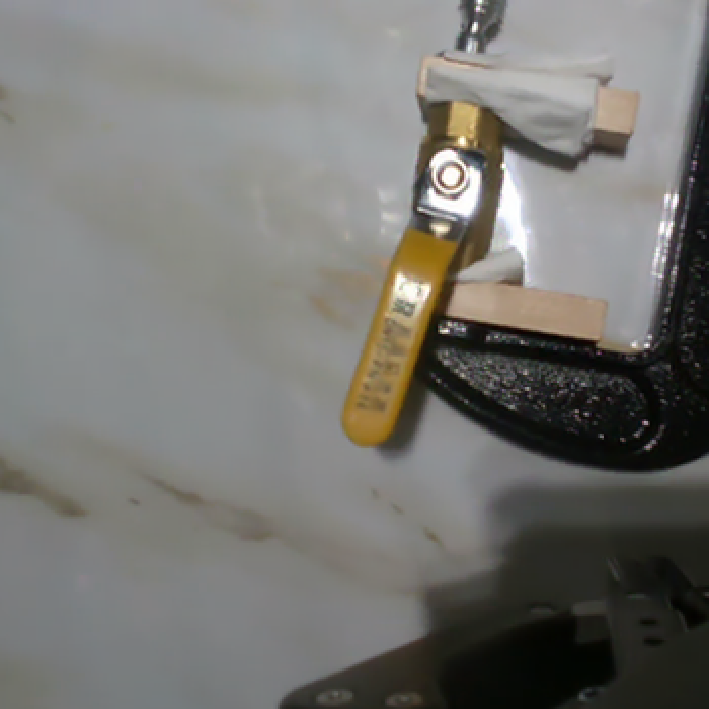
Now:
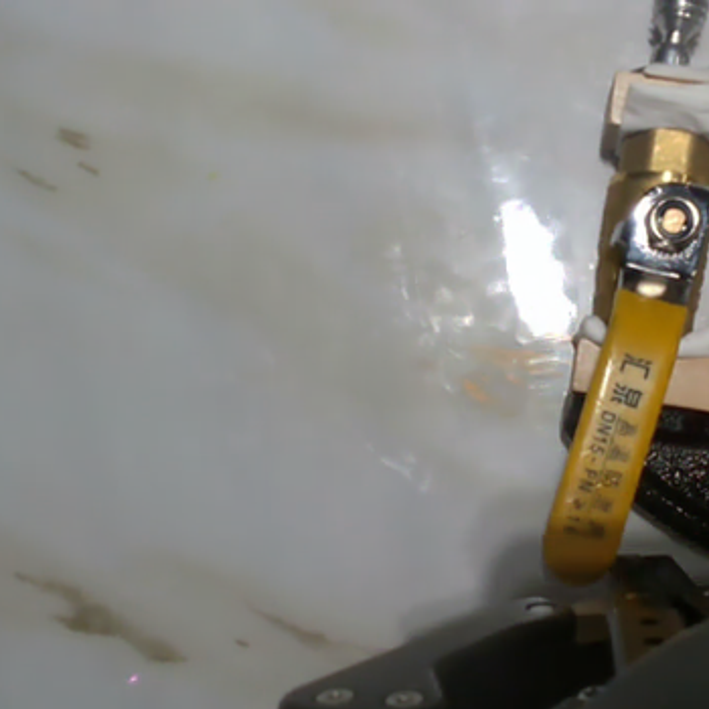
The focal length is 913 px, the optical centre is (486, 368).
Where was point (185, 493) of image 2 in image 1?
[86, 383]
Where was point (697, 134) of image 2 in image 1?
[483, 108]
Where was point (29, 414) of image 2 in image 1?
out of view
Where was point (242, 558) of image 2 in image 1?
[132, 435]
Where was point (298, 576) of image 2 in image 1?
[178, 449]
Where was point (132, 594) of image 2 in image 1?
[45, 462]
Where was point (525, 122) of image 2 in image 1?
[362, 90]
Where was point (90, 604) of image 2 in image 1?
[11, 470]
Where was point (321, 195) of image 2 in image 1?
[196, 145]
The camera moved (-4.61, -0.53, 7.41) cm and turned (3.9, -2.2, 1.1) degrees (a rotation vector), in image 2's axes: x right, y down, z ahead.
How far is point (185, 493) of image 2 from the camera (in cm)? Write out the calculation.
Same point in image 1: (86, 383)
Lens distortion: small
Corrected for the turn = (86, 383) rotated by (-3.9, 2.2, -1.1) degrees = (127, 452)
Disparity in x = 127 − 185 = -58 px
Pixels from centre = 127 − 486 = -359 px
Depth = (focal length × move right − pixels from centre × move ahead) ÷ disparity = (913 × (-4.61) − (-359) × 7.41) ÷ (-58) = (-4208.93 − (-2660.19)) ÷ (-58) = -1548.74 ÷ (-58) = 26.7 cm
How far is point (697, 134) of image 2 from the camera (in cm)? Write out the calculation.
Same point in image 1: (483, 108)
Lens distortion: small
Corrected for the turn = (483, 108) rotated by (-3.9, 2.2, -1.1) degrees = (514, 174)
Disparity in x = 514 − 697 = -183 px
Pixels from centre = 514 − 486 = 28 px
Depth = (focal length × move right − pixels from centre × move ahead) ÷ disparity = (913 × (-4.61) − 28 × 7.41) ÷ (-183) = (-4208.93 − 207.48) ÷ (-183) = -4416.41 ÷ (-183) = 24.1 cm
